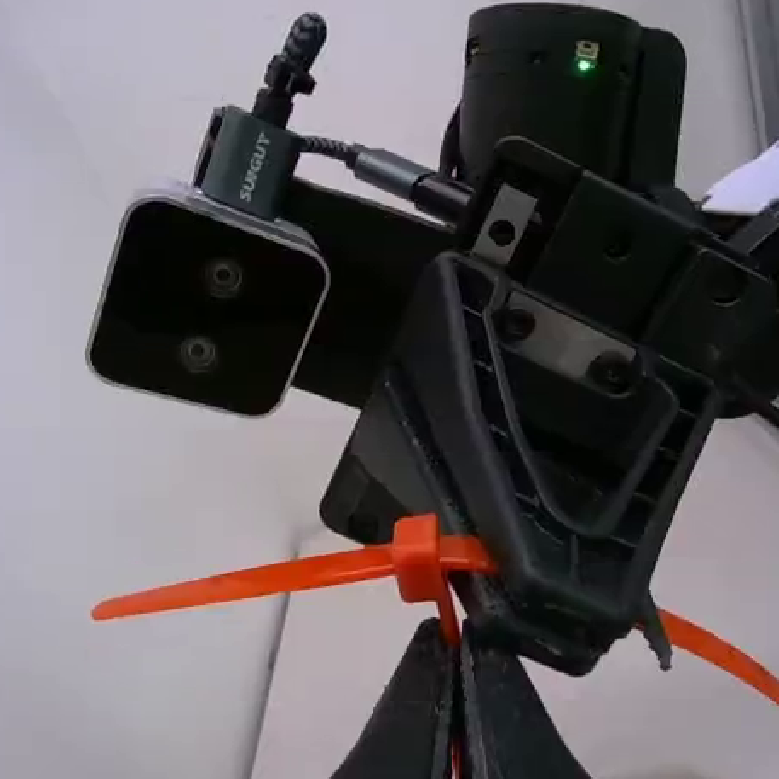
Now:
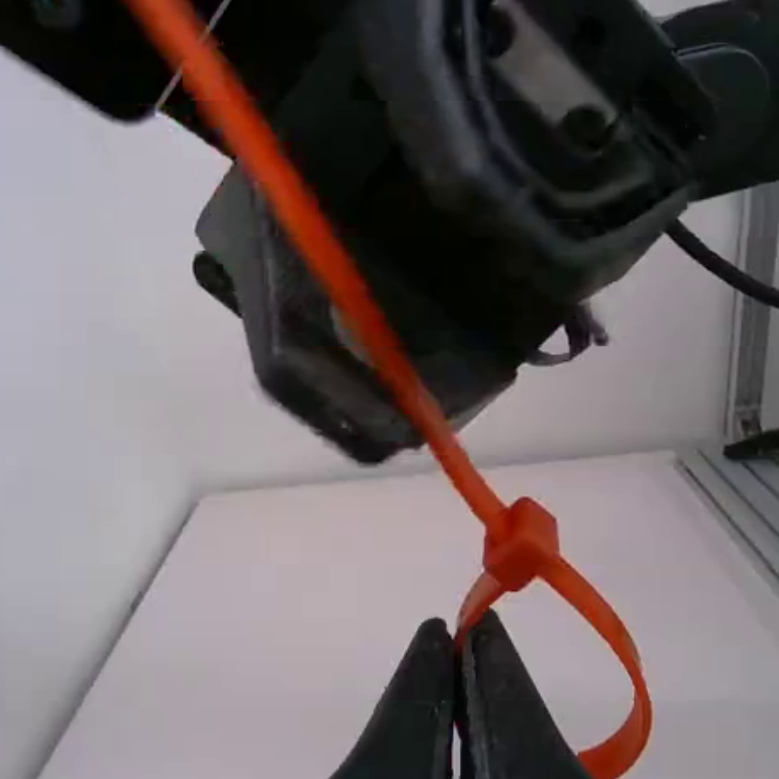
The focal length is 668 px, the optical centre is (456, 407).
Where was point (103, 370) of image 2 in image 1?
[186, 459]
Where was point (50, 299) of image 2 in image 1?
[126, 411]
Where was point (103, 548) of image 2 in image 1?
[231, 621]
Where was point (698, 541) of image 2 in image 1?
out of view
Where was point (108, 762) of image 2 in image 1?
out of view
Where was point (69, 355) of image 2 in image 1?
[155, 457]
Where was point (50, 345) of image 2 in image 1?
[138, 454]
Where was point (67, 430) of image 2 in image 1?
[173, 526]
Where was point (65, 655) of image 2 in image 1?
[227, 728]
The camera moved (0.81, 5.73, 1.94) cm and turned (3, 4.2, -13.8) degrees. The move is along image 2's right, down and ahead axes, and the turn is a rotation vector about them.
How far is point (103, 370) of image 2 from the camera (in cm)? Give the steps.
Match in image 1: (186, 459)
Lens distortion: small
With the camera's turn undone = (186, 459) rotated by (-3, -4.2, 13.8) degrees = (118, 422)
Parallax in y = 422 - 370 = 52 px
Pixels from centre = 422 - 407 = 15 px
Depth = (focal length × move down - pixels from centre × move ahead) / parallax = (668 × 5.73 - 15 × 1.94) / 52 = (3827.64 - 29.1) / 52 = 3798.54 / 52 = 73.0 cm
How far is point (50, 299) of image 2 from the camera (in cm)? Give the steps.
Match in image 1: (126, 411)
Lens distortion: small
With the camera's turn undone = (126, 411) rotated by (-3, -4.2, 13.8) degrees = (68, 359)
Parallax in y = 359 - 299 = 60 px
Pixels from centre = 359 - 407 = -48 px
Depth = (focal length × move down - pixels from centre × move ahead) / parallax = (668 × 5.73 - (-48) × 1.94) / 60 = (3827.64 - (-93.12)) / 60 = 3920.76 / 60 = 65.3 cm
